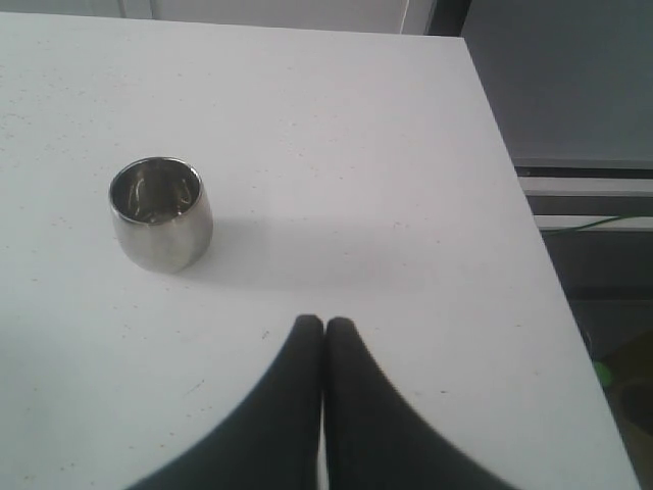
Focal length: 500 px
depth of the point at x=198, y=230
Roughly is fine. 0.39 meters
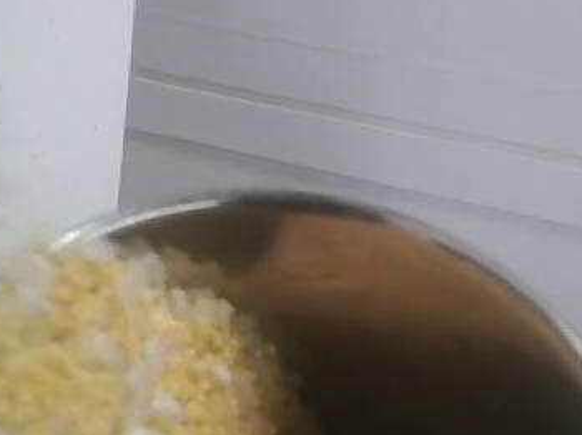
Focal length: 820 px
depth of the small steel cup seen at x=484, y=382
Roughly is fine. 0.10 meters
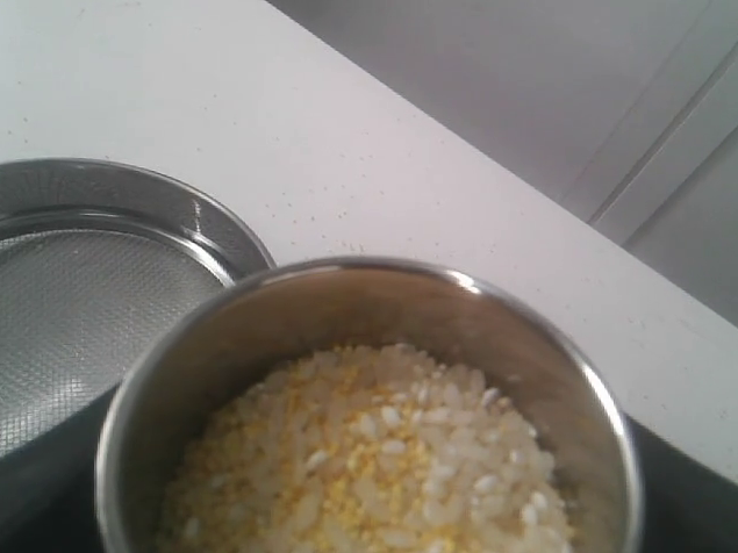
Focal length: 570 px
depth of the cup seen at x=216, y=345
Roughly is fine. 0.09 meters
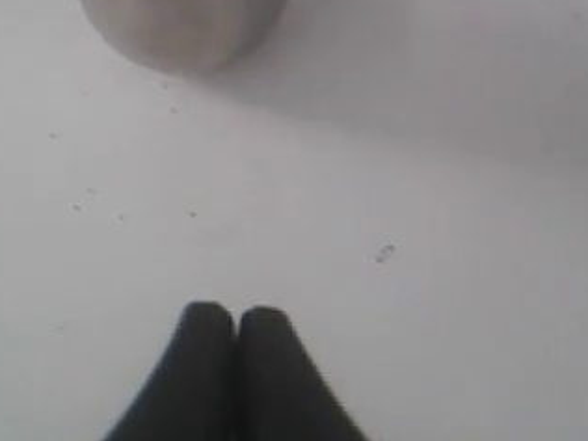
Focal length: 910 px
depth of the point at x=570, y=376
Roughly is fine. 0.31 meters
